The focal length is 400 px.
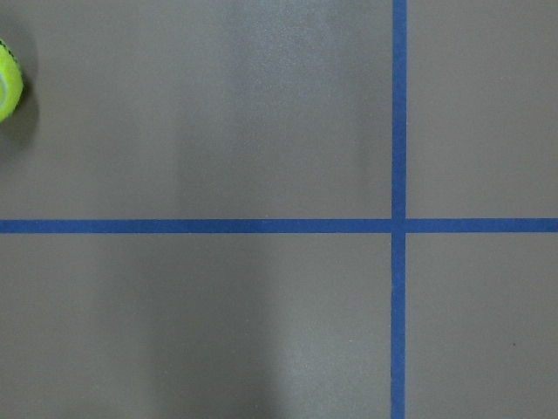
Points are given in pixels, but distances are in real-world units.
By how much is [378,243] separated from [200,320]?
0.458 ft

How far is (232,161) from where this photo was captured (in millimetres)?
289

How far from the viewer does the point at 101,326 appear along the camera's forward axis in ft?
0.96

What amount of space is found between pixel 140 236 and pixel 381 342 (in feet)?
0.62

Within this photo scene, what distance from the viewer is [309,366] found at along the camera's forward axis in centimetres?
29.0

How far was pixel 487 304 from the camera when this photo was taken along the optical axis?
11.24 inches

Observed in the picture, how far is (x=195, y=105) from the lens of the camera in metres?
0.29

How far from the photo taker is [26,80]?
29.1cm

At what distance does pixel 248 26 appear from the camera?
0.29 metres

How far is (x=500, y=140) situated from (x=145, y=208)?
0.846 ft

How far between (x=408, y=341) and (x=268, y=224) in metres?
0.13

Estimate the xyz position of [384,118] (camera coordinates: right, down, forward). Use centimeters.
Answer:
(7.4, -6.4, 28.6)

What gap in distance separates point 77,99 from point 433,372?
0.32 meters

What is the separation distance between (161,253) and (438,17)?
0.848 feet

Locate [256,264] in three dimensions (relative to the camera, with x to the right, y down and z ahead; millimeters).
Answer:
(-16, 40, 289)

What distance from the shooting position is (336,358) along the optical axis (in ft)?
0.95

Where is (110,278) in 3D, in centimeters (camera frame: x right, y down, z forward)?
(-12.3, 5.1, 29.2)

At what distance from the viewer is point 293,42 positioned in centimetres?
28.7
